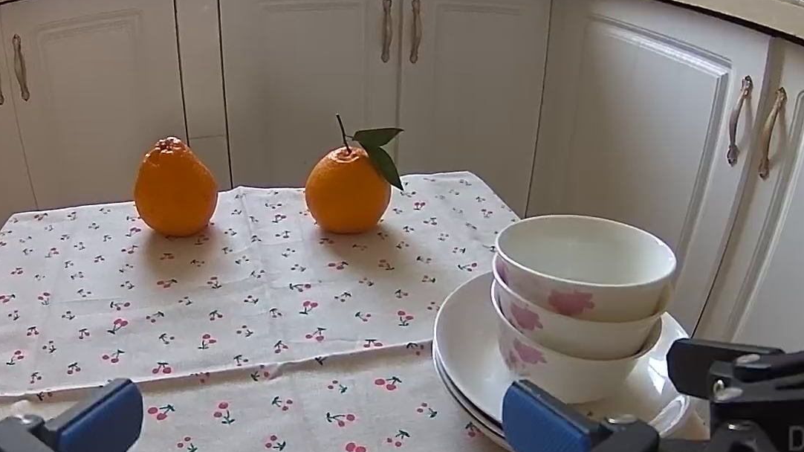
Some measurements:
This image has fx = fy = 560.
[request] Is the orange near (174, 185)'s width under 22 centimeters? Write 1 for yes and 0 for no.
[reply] 1
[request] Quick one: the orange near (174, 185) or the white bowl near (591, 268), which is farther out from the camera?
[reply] It's the orange.
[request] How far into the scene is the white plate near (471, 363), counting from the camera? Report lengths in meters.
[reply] Estimated at 0.359 meters.
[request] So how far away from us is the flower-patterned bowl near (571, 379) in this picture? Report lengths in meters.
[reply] Somewhere near 0.282 meters.
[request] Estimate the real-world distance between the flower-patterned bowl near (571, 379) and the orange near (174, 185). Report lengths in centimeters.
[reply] Somewhere around 38.0 centimeters.
